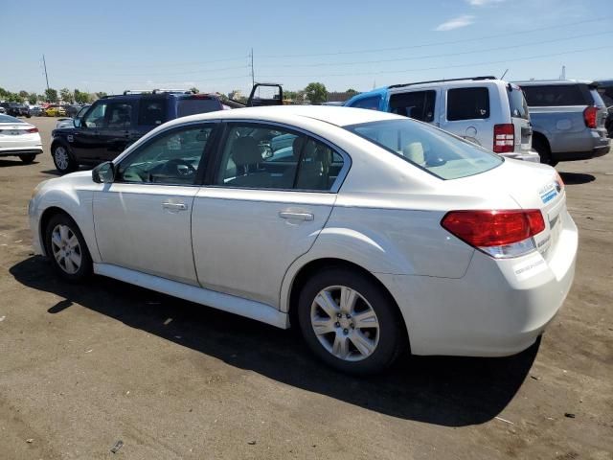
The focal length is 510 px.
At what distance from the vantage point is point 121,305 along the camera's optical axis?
431cm

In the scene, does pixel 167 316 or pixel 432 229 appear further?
pixel 167 316

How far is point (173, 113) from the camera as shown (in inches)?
380

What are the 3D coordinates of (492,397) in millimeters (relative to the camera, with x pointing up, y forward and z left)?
(-964, 2928, -1074)

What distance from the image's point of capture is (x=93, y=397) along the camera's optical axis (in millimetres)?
2980

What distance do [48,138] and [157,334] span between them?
79.5 feet

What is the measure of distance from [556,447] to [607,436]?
30 cm

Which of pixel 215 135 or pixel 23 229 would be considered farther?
pixel 23 229

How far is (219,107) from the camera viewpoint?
9836mm

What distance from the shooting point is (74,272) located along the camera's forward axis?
467cm

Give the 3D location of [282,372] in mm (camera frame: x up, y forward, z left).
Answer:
(-904, 3229, 155)

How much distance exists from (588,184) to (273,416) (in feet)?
31.4

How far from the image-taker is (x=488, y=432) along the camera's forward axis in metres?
2.61

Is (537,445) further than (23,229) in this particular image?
No

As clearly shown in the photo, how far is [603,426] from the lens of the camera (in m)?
2.64

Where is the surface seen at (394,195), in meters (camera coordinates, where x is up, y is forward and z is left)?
(0.20, 2.88, -0.50)

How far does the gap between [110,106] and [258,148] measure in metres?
8.37

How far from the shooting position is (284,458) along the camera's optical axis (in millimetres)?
2461

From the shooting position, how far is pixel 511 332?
2631 millimetres

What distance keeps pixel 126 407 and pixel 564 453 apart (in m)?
2.31

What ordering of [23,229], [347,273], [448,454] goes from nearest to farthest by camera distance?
[448,454], [347,273], [23,229]

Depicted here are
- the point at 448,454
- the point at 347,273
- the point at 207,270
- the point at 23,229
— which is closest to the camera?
the point at 448,454

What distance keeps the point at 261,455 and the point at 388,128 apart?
2175mm
